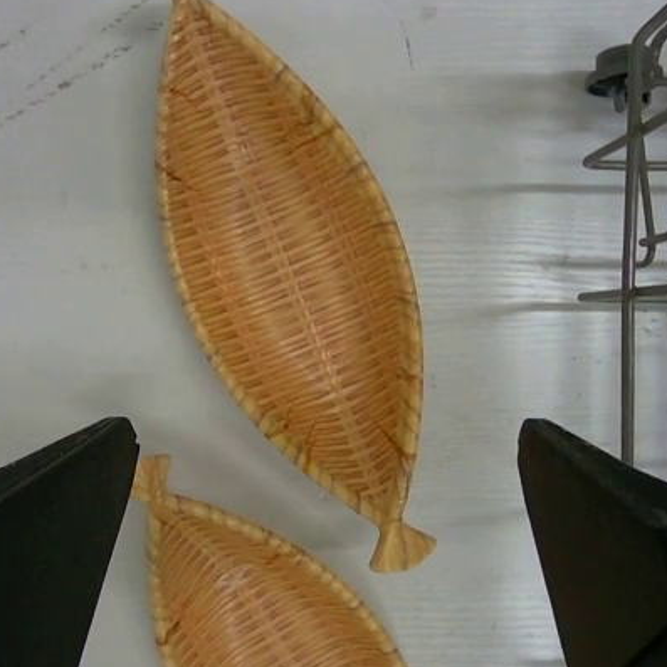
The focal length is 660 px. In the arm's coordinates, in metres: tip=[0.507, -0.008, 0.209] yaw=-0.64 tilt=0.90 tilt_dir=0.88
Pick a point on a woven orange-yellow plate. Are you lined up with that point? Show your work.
Woven orange-yellow plate: at (279, 227)
Where the gripper would land if lowered straight down: (326, 396)
Offset right in the picture ≈ -0.023 m
Offset up in the picture ≈ 0.084 m
Picture right, in the arm's axes = (cos(yaw), sin(yaw)) = (cos(-0.64), sin(-0.64)) = (0.802, -0.597)
Picture up, in the arm's axes = (-sin(yaw), cos(yaw)) = (0.597, 0.802)
Move = offset right · picture right + offset up · picture up = -0.023 · (0.802, -0.597) + 0.084 · (0.597, 0.802) = (0.032, 0.081) m
Target = tip + move = (0.507, -0.008) + (0.032, 0.081) = (0.539, 0.073) m
Length of the move = √(0.032² + 0.081²) = 0.087 m
Lined up (within 0.02 m)? 0.087 ≥ 0.02, so no
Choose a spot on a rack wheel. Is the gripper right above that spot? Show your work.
Rack wheel: at (609, 83)
Where the gripper would land if lowered straight down: (326, 396)
Offset right in the picture ≈ 0.140 m
Offset up in the picture ≈ 0.154 m
Picture right, in the arm's axes = (cos(yaw), sin(yaw)) = (cos(-0.64), sin(-0.64)) = (0.802, -0.597)
Picture up, in the arm's axes = (-sin(yaw), cos(yaw)) = (0.597, 0.802)
Move = offset right · picture right + offset up · picture up = 0.140 · (0.802, -0.597) + 0.154 · (0.597, 0.802) = (0.204, 0.040) m
Target = tip + move = (0.507, -0.008) + (0.204, 0.040) = (0.711, 0.032) m
Length of the move = √(0.204² + 0.040²) = 0.208 m
Lined up (within 0.02 m)? 0.208 ≥ 0.02, so no
